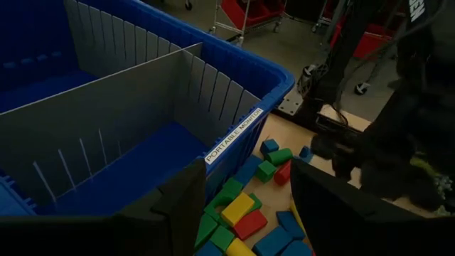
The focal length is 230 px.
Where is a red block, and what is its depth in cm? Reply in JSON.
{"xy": [253, 221], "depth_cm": 39.8}
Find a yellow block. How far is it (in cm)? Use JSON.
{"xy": [234, 212], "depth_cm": 39.1}
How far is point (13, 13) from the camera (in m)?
0.470
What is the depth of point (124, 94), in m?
0.379
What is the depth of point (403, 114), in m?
0.292
